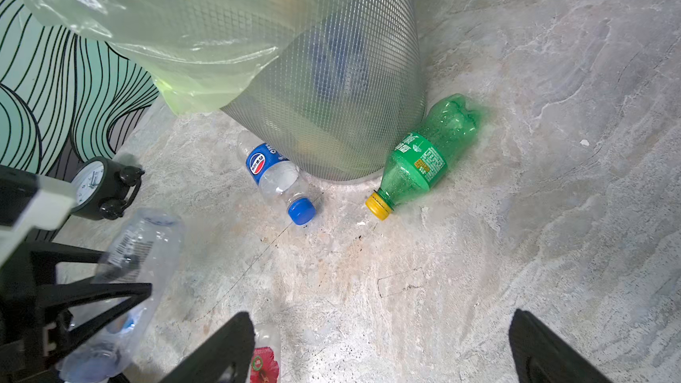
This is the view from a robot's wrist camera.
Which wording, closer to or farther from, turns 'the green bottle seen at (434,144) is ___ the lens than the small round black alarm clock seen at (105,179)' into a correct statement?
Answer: Closer to.
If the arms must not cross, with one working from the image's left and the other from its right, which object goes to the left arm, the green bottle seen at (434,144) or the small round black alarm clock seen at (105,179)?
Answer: The small round black alarm clock.
